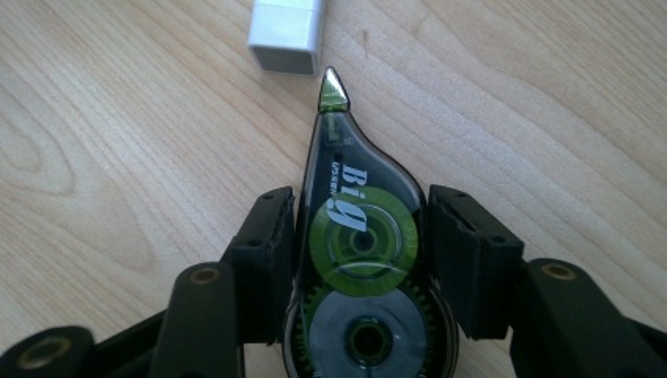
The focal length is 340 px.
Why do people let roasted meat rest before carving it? Resting helps the meat hold on to its juices when it is sliced.
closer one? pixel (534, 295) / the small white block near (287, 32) Pixel (534, 295).
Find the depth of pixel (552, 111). 4.5 in.
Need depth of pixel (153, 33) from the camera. 4.5 in.
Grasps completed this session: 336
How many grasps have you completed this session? I have completed 336 grasps this session.
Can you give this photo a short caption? A dark, see-through correction tape dispenser with green wheels sits in a black gripper above a wooden surface.
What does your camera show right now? I see a pointed, translucent dark tool with green round parts inside and the word "Big" on it, held over a pale wood-grain surface near a white block.
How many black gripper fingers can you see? Two fingers.
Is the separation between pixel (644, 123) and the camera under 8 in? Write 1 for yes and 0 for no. 1
